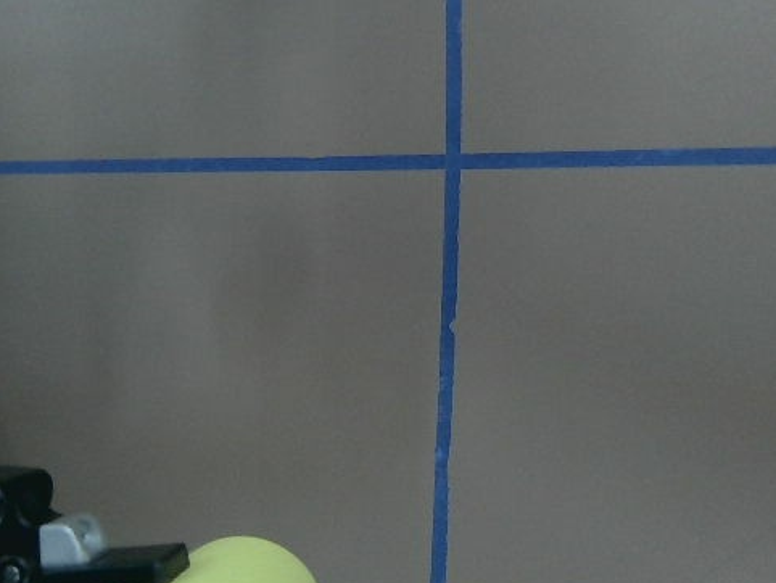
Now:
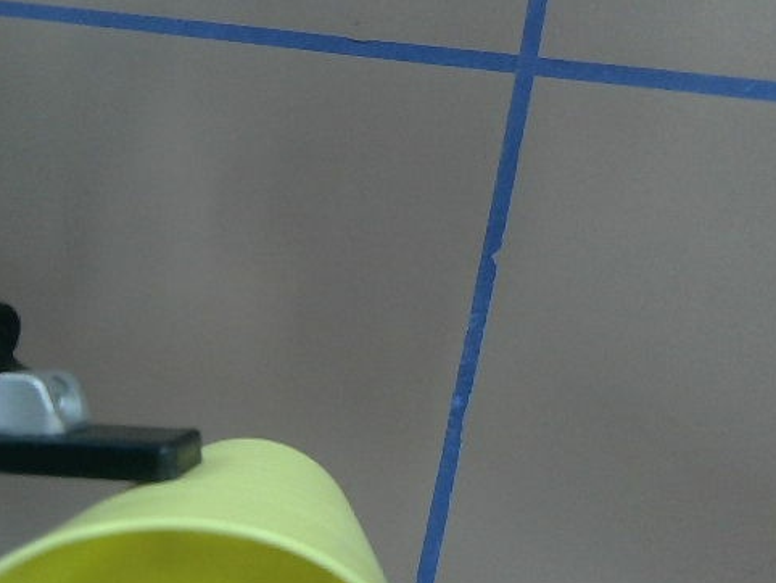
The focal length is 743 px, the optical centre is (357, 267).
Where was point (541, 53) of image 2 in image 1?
[464, 150]
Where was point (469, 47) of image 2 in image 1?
[404, 152]
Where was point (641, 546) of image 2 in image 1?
[613, 560]
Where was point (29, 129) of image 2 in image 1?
[49, 267]
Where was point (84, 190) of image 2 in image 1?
[102, 313]
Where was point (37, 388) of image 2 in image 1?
[68, 533]
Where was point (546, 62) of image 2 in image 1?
[469, 156]
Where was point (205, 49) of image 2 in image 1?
[186, 181]
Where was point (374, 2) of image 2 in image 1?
[320, 124]
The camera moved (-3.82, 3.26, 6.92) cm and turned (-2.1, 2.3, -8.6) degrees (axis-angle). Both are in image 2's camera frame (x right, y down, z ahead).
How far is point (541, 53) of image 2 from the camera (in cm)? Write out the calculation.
Same point in image 1: (464, 150)
Lens distortion: small
Without the rotation = (464, 150) rotated by (2.1, -2.3, 8.6) degrees = (453, 138)
Parallax in x = 453 − 541 = -88 px
Pixels from centre = 453 − 357 = 96 px
Depth = (focal length × move right − pixels from centre × move ahead) / parallax = (743 × (-3.82) − 96 × 6.92) / (-88) = (-2838.26 − 664.32) / (-88) = -3502.58 / (-88) = 39.8 cm
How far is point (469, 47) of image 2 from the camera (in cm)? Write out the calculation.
Same point in image 1: (404, 152)
Lens distortion: small
Without the rotation = (404, 152) rotated by (2.1, -2.3, 8.6) degrees = (393, 130)
Parallax in y = 130 − 47 = 83 px
Pixels from centre = 130 − 267 = -137 px
Depth = (focal length × move down − pixels from centre × move ahead) / parallax = (743 × 3.26 − (-137) × 6.92) / 83 = (2422.18 − (-948.04)) / 83 = 3370.22 / 83 = 40.6 cm
